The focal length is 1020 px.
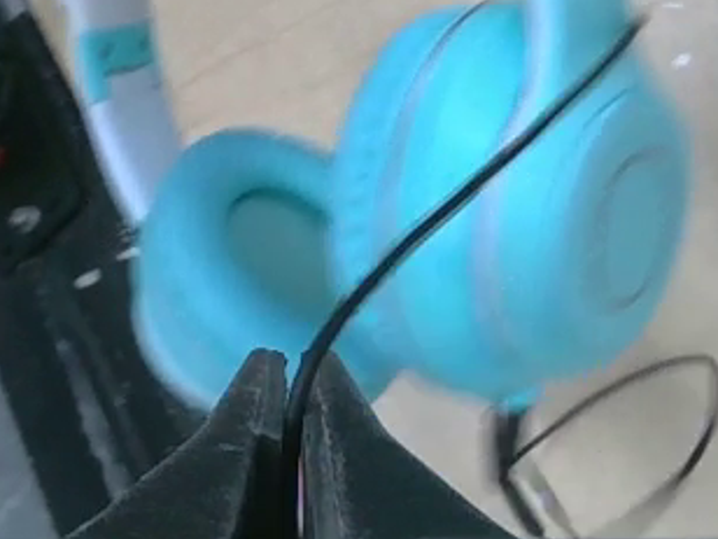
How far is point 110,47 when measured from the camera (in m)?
0.305

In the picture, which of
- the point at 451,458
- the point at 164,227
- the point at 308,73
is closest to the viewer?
the point at 164,227

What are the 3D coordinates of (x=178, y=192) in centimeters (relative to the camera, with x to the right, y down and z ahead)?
(-5.0, -2.1, 27.8)

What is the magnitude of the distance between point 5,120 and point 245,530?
49.4 centimetres

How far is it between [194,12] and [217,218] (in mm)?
246

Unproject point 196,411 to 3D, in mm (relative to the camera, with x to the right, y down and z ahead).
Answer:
(-74, 64, 457)

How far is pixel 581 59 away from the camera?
0.197 metres

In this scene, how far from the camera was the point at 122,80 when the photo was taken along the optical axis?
1.020 feet

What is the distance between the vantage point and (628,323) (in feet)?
0.736

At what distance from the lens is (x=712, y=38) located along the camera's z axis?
1.197 feet

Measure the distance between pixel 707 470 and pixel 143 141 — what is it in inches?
8.52

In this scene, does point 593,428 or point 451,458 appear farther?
point 451,458

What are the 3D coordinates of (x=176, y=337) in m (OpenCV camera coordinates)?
(-0.049, 0.018, 0.266)

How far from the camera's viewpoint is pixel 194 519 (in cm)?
8.3

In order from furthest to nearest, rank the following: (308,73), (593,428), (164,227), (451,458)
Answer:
(308,73)
(451,458)
(593,428)
(164,227)

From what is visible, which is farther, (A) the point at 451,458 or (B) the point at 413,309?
(A) the point at 451,458

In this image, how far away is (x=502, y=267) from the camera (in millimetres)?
199

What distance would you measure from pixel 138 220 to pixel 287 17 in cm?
18.5

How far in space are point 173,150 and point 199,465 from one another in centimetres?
23.7

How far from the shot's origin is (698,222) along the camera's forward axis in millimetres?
359

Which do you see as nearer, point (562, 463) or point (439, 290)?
point (439, 290)

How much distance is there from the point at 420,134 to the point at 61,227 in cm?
34.7

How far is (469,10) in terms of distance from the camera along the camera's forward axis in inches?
8.41
